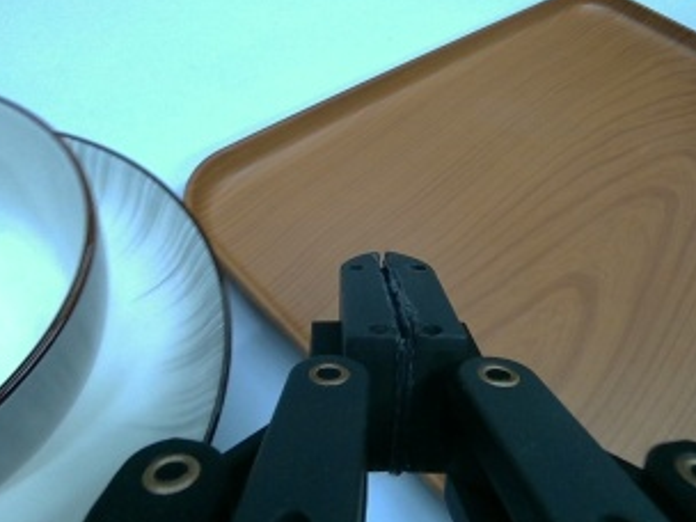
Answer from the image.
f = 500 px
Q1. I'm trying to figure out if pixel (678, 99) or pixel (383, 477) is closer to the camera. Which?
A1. Pixel (383, 477).

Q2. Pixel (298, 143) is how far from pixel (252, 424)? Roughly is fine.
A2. 5in.

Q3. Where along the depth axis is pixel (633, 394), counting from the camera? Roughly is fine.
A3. 7in.

